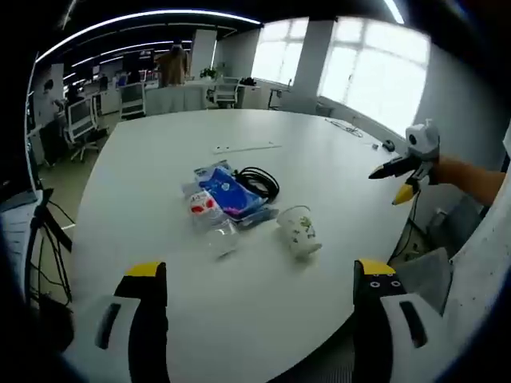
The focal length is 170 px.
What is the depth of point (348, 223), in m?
0.394
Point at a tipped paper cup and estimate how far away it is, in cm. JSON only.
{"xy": [299, 231], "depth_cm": 28.0}
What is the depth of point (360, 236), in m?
0.360
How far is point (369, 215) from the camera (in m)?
0.434
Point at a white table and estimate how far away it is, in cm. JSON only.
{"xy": [335, 159], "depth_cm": 69.8}
